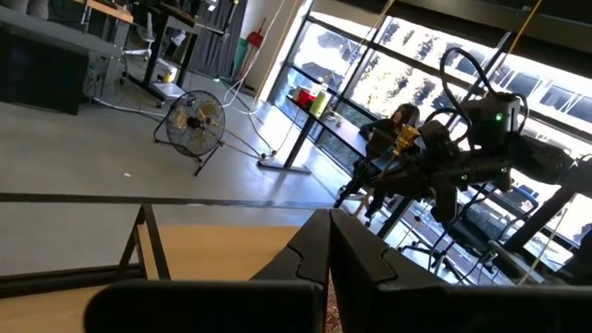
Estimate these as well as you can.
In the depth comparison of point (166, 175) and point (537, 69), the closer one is point (166, 175).
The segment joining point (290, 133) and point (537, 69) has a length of two hundred seventy-nine centimetres.
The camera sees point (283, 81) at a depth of four hundred ninety-five centimetres.
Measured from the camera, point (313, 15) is four hundred sixty-three centimetres away.
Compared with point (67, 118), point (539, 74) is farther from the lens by sixty-four centimetres.
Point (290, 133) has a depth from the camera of four hundred sixteen centimetres.
